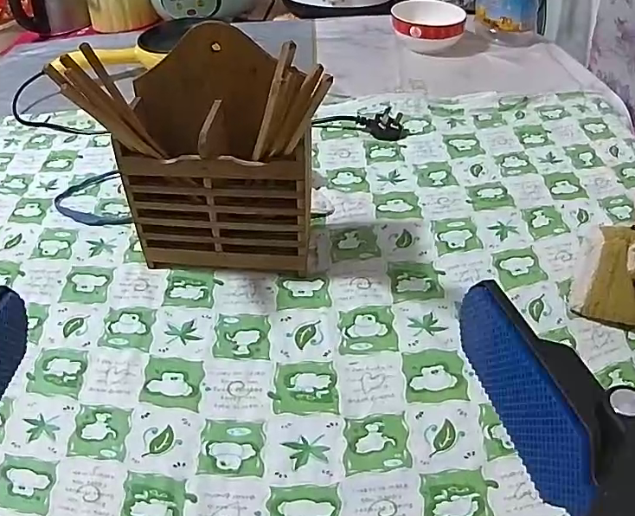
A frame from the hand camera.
<question>Range to the green-and-white checked tablecloth seen at (244, 406)? Use a full sentence.</question>
<answer>The distance between the lens and the green-and-white checked tablecloth seen at (244, 406) is 0.359 m.</answer>
<question>Any idea how far the green-and-white checked tablecloth seen at (244, 406) is from the bowl seen at (426, 25)? Use a full sentence.</question>
<answer>distance from the green-and-white checked tablecloth seen at (244, 406) to the bowl seen at (426, 25) is roughly 0.599 m</answer>
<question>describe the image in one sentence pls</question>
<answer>A wooden holder with chopsticks stands on a patterned cloth, with a black power plug, a bowl and other kitchen items behind it and blue-padded gripper fingers at the edges.</answer>
<question>what depth is the brown slatted wooden utensil holder seen at (222, 191) at
Use a full sentence.</question>
<answer>The distance between the lens and the brown slatted wooden utensil holder seen at (222, 191) is 0.389 m.</answer>
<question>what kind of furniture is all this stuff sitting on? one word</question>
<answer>Table</answer>
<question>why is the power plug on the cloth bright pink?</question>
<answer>The plug isn't pink, it's black.</answer>
<question>what depth is the point at (203, 122) at
Use a full sentence.</question>
<answer>From where the picture was taken, the point at (203, 122) is about 0.411 m away.</answer>
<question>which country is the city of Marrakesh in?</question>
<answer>Marrakesh is in Morocco.</answer>
